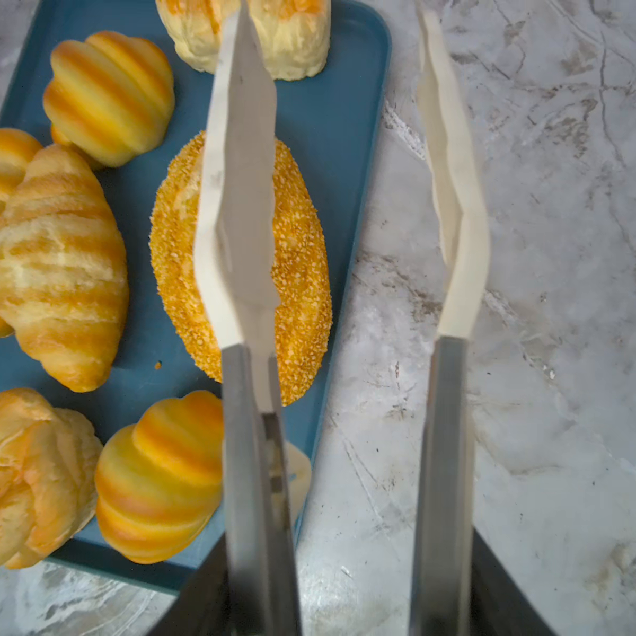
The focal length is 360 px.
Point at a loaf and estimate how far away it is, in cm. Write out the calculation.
Location: (55, 270)
Opposite edges: (22, 180), (102, 383)
Apparent size = √((102 - 22)² + (383 - 180)²) = 218 px
Actual size ≈ 12.0 cm
Distance = focal length × actual size / apparent size = 360 × 12.0 / 218 = 19.8 cm
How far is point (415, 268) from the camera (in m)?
0.241
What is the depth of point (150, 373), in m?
0.234
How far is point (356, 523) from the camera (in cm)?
22.2
